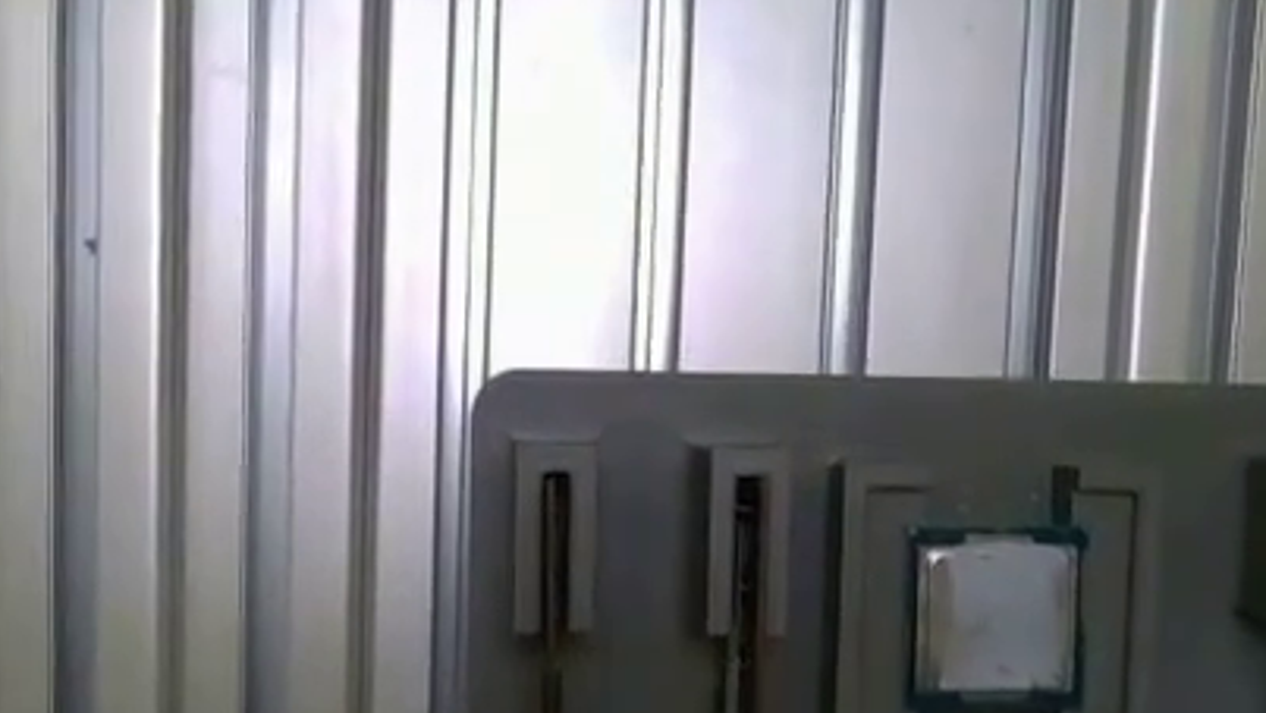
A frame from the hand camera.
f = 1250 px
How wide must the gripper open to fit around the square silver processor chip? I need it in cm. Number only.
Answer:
3.2
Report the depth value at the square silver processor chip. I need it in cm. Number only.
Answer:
24.2
